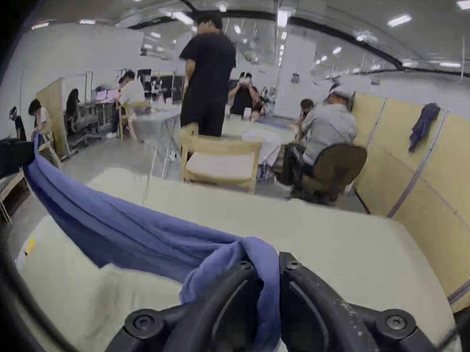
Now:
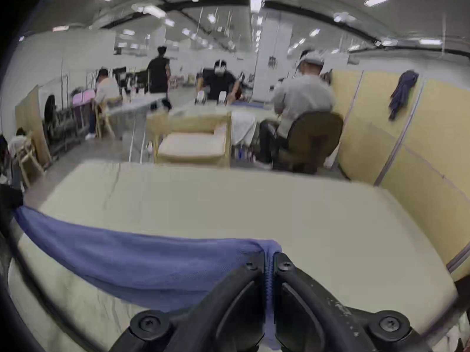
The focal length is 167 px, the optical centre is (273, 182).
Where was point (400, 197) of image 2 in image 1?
[412, 228]
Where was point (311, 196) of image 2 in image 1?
[333, 229]
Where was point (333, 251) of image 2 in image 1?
[350, 283]
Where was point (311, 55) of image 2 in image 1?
[340, 89]
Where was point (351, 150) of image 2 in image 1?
[369, 178]
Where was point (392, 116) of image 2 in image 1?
[412, 148]
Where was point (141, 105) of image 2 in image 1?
[169, 116]
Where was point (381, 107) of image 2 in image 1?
[401, 137]
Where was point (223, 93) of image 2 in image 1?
[248, 110]
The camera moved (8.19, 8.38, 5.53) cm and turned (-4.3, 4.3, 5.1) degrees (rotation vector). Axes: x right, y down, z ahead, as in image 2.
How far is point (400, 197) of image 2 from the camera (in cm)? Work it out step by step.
Same point in image 1: (412, 228)
Lens distortion: too large to triangulate
Depth: about 109.8 cm
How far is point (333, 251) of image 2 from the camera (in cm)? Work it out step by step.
Same point in image 1: (350, 283)
Lens distortion: too large to triangulate
Depth: about 49.2 cm
